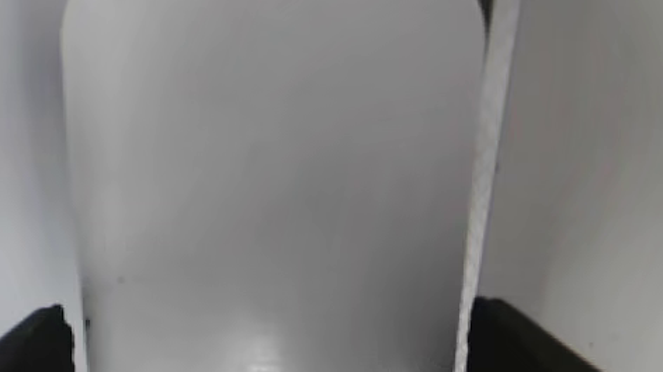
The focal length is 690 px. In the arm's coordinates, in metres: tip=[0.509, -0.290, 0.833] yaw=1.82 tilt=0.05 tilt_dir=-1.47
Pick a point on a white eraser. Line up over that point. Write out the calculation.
White eraser: at (271, 174)
Where the gripper would land: (266, 349)
Gap right in the image ≈ 0.000 m
Gap up in the image ≈ 0.033 m
Image right, in the arm's axes = (cos(yaw), sin(yaw)) = (cos(1.82), sin(1.82)) = (-0.247, 0.969)
Image up, in the arm's axes = (-sin(yaw), cos(yaw)) = (-0.969, -0.247)
Move = gap right × image right + gap up × image up = 0.000 × (-0.247, 0.969) + 0.033 × (-0.969, -0.247) = (-0.032, -0.008) m
Target = tip + move = (0.509, -0.290) + (-0.032, -0.008) = (0.477, -0.298) m
Length of the move = √((-0.032)² + (-0.008)²) = 0.033 m
Lined up before moving (within 0.02 m)? 0.033 ≥ 0.02, so no
